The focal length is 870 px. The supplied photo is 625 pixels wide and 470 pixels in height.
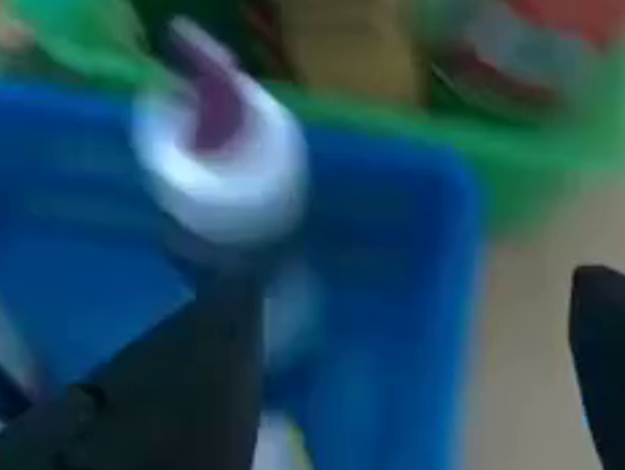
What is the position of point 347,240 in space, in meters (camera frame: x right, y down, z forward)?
(0.009, 0.001, 0.231)

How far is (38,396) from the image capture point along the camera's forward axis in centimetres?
22.9

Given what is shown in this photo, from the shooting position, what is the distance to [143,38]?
0.825 ft

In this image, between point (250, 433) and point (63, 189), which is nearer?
point (250, 433)

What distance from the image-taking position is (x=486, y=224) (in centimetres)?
25.3

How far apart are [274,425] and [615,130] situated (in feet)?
0.37

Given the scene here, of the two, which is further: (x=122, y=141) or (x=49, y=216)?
(x=49, y=216)

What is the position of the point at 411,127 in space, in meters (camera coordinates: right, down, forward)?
(0.024, -0.026, 0.209)

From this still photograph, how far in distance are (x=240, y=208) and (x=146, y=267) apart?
0.10 metres

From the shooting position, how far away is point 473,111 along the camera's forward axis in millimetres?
245

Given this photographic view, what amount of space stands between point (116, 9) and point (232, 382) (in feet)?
0.60

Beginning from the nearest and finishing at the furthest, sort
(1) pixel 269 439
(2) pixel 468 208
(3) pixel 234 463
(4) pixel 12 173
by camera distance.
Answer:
(3) pixel 234 463 → (2) pixel 468 208 → (1) pixel 269 439 → (4) pixel 12 173

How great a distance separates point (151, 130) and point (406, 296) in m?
0.10

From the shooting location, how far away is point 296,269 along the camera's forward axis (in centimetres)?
18.7

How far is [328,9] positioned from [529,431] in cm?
12.0

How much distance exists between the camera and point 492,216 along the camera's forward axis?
0.812 feet

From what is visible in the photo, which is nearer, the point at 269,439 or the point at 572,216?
the point at 269,439

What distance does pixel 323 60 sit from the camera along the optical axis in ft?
0.68

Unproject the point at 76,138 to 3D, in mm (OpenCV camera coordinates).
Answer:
(-61, -25, 225)

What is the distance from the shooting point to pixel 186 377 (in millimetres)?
76

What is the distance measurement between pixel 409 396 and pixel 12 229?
0.13 meters

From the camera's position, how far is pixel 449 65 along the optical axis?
239 millimetres

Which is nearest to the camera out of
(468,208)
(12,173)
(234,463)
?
(234,463)
